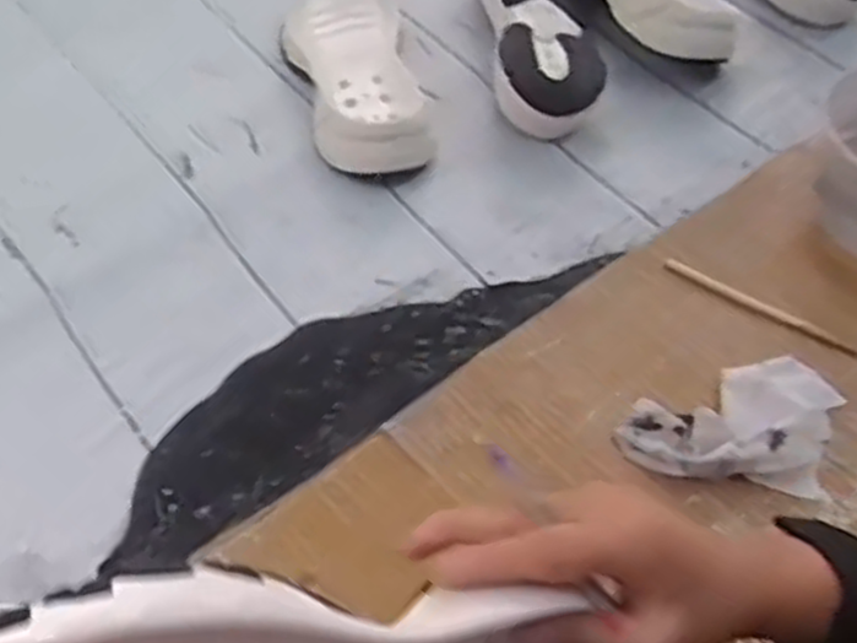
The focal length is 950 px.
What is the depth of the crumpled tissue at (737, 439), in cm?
55.1
